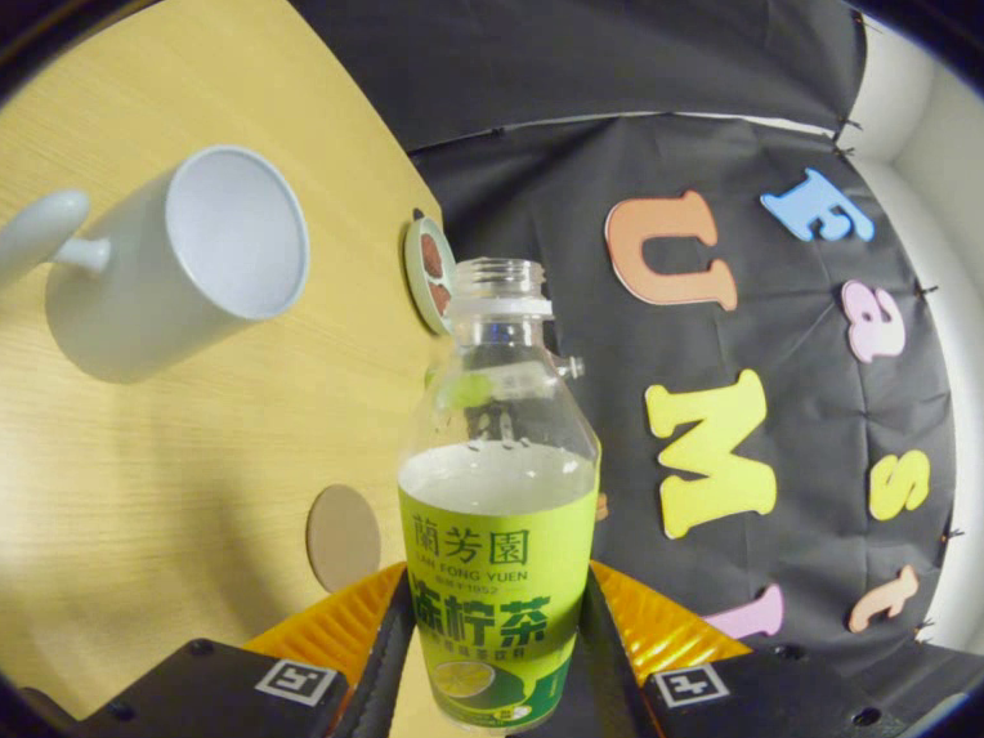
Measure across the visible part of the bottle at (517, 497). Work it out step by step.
Actual span ≈ 5.7 cm
Edges: (400, 486), (594, 505)
Span in the image = √((594 - 400)² + (505 - 486)²) = 195 px
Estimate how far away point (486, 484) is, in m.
0.11
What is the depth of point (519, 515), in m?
0.11
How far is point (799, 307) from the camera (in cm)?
75.6
